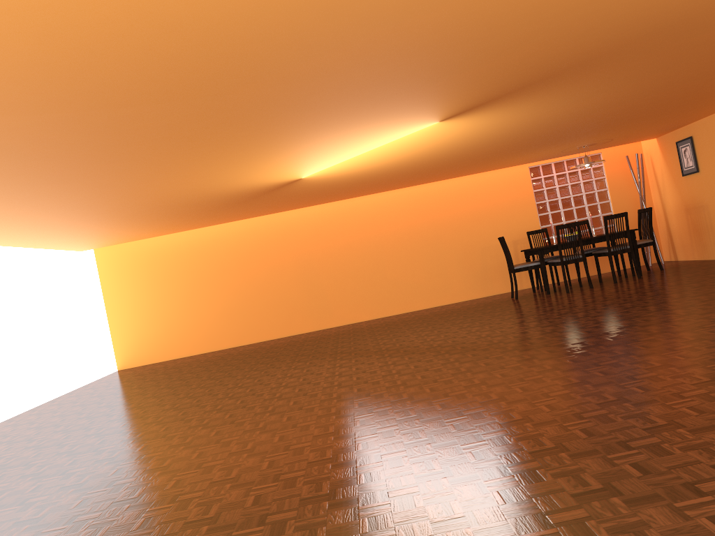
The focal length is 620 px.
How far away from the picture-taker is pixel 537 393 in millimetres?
3030

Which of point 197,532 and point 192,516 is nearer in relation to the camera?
point 197,532

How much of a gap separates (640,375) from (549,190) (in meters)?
6.32

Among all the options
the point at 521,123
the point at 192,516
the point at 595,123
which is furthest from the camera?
the point at 595,123

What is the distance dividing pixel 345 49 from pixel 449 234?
635 centimetres

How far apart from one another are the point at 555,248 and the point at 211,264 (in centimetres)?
467

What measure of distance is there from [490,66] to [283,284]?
588cm

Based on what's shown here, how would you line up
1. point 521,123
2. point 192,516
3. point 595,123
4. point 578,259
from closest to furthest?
point 192,516 < point 521,123 < point 595,123 < point 578,259

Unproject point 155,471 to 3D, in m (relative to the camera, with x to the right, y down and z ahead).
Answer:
(-0.98, 0.98, 2.99)

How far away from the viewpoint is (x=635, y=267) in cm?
729

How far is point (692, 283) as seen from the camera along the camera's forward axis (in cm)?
591

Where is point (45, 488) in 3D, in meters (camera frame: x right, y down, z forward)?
(-1.55, 1.10, 3.09)

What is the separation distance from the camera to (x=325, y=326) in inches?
348

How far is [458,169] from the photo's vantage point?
765 centimetres

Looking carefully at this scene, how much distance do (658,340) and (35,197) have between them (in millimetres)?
4246

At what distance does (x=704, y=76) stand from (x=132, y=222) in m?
5.49

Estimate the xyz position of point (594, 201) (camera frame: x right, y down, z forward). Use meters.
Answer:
(3.42, -0.96, 8.94)

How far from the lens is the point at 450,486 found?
2062mm

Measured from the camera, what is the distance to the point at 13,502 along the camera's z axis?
2933mm

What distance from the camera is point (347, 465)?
250cm

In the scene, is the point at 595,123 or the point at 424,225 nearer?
the point at 595,123

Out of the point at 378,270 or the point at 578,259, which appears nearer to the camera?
the point at 578,259

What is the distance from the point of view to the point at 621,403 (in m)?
2.60
